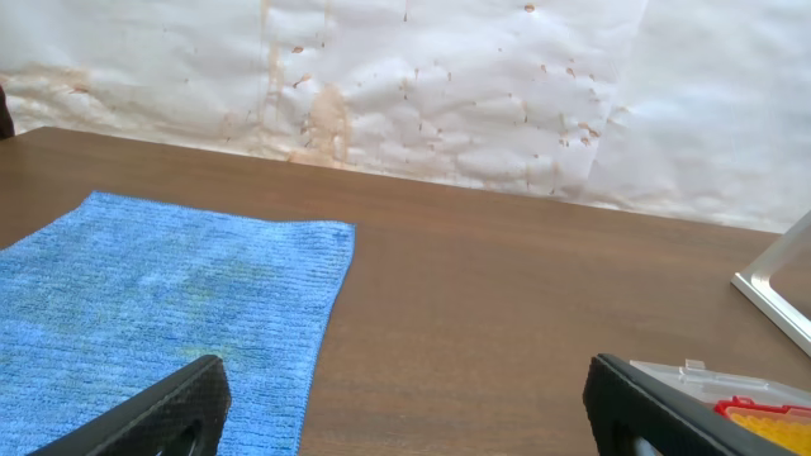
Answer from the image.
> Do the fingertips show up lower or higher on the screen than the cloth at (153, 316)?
The fingertips are lower in the photo.
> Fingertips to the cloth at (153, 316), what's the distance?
0.285 metres in a straight line.
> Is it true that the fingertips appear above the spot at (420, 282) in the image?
No.
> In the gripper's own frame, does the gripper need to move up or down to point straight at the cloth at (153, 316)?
Move the gripper down.
